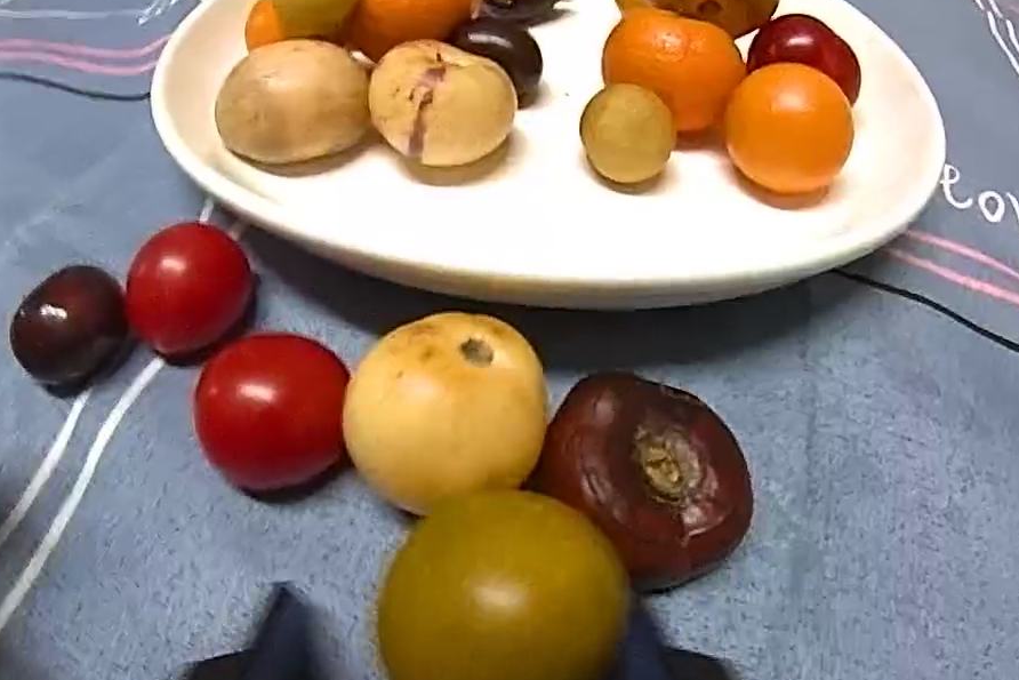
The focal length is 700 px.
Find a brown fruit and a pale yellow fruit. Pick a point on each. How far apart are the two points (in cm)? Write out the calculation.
Brown fruit: pixel (655, 478), depth: about 12.1 cm
Pale yellow fruit: pixel (444, 408), depth: about 11.5 cm
Difference in the image plane: about 3.9 cm
Depth difference = 12.1 - 11.5 = 0.6 cm
Total distance = sqrt(difference in the image plane^2 + depth difference^2) = sqrt(3.9^2 + 0.6^2) = 3.9 cm
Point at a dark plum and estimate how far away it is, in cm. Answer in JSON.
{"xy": [69, 322], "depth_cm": 14.5}
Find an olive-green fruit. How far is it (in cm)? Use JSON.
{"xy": [504, 618], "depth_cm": 9.1}
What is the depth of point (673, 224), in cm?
17.7
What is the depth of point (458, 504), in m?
0.11
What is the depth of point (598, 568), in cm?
9.8
